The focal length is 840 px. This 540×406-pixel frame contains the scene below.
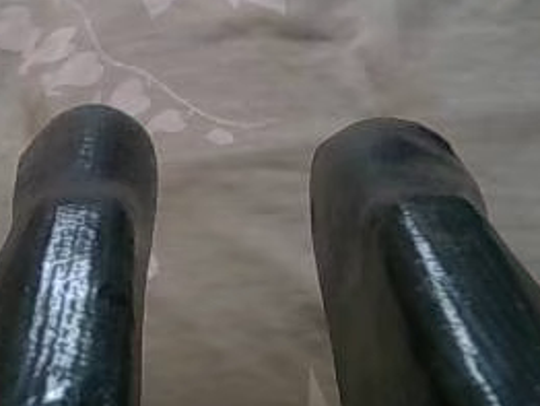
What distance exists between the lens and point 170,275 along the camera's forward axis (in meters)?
0.31

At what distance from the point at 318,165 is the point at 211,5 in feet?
0.96

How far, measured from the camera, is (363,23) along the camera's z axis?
1.226 ft

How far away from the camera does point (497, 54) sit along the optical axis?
364 millimetres

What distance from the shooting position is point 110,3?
1.251 ft

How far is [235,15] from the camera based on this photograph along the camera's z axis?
377 millimetres

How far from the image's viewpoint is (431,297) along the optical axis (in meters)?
0.07

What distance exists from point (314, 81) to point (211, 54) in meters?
0.05

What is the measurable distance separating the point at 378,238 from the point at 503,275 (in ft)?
0.04

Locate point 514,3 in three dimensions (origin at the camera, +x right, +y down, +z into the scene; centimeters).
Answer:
(10.8, -9.0, 38.0)

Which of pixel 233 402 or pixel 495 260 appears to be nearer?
pixel 495 260

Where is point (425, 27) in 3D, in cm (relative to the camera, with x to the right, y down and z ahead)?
(6.8, -7.8, 37.3)

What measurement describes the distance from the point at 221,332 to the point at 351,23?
0.512 ft

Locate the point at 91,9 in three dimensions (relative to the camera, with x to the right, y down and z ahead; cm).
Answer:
(-8.4, -9.1, 37.9)

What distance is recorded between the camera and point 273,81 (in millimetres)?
356

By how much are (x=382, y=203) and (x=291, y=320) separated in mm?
227

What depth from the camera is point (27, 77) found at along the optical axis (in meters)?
0.36

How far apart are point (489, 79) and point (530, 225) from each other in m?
0.07

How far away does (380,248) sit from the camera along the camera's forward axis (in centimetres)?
7.5
